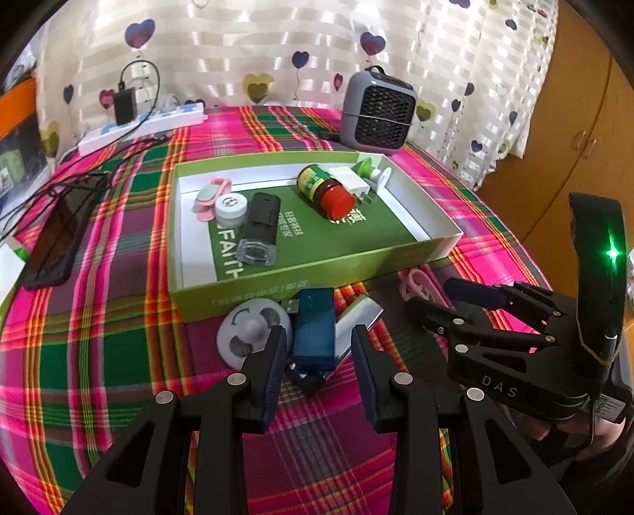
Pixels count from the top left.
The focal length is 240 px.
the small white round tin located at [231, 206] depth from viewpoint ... 18.1cm
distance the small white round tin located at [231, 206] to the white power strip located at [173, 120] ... 29.9cm
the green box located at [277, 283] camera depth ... 14.0cm
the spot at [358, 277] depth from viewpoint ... 17.6cm
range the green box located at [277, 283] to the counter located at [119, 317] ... 11.6cm
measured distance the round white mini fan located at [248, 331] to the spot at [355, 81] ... 33.6cm
